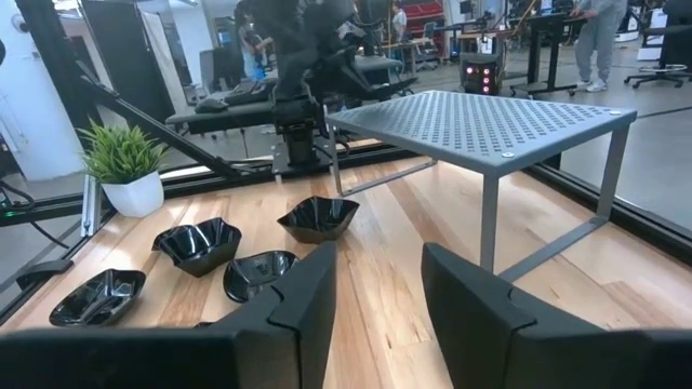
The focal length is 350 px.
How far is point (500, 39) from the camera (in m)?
4.171
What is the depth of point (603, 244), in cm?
38.4
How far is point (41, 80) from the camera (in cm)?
323.9
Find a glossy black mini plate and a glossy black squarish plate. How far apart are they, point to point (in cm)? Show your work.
Glossy black mini plate: at (255, 270), depth ≈ 39.9 cm
Glossy black squarish plate: at (316, 210), depth ≈ 50.4 cm
Offset in the image plane ≈ 8.9 cm
Depth offset = 50.4 − 39.9 = 10.5 cm
Total distance = √(offset in the image plane² + depth offset²) = √(8.9² + 10.5²) = 13.8 cm
